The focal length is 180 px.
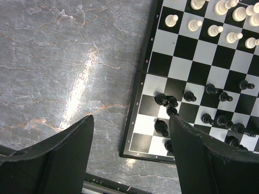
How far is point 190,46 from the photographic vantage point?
25.6cm

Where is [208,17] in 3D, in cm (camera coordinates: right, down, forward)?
(11.4, -11.6, 24.9)

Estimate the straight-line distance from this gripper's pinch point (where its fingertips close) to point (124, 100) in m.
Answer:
0.134

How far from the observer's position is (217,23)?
0.253 m

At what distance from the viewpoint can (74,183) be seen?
0.099 m

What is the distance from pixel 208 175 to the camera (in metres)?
0.073

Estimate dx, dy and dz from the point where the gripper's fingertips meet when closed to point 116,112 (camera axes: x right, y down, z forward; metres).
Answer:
(-0.022, 0.006, 0.137)

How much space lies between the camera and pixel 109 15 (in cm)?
25.4

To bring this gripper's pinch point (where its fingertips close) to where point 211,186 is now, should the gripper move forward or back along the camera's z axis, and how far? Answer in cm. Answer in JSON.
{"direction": "back", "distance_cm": 7.8}

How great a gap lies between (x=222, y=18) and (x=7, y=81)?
1.083 ft

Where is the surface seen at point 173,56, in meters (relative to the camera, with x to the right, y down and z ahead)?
(0.065, -0.061, 0.257)

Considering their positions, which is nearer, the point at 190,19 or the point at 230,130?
the point at 190,19

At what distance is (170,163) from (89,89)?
184mm

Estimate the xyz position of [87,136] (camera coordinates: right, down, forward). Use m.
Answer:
(-0.030, 0.029, 0.129)

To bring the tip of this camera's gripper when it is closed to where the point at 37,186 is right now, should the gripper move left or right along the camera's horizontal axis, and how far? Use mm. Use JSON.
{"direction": "left", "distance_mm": 34}

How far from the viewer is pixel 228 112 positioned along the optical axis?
0.932 ft

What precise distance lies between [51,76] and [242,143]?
0.339 metres

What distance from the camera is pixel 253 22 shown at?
25.3 cm

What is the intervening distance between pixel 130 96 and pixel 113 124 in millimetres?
53

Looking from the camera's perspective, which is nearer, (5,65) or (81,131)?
(81,131)

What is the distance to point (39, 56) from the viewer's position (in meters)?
0.257

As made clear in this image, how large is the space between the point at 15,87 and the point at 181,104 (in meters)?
0.254

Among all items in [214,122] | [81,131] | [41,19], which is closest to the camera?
[81,131]

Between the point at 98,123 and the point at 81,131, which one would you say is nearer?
the point at 81,131

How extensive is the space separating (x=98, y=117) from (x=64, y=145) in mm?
201

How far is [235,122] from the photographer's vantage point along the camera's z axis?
0.949ft

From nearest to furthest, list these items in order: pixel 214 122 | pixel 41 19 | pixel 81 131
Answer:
pixel 81 131 < pixel 41 19 < pixel 214 122
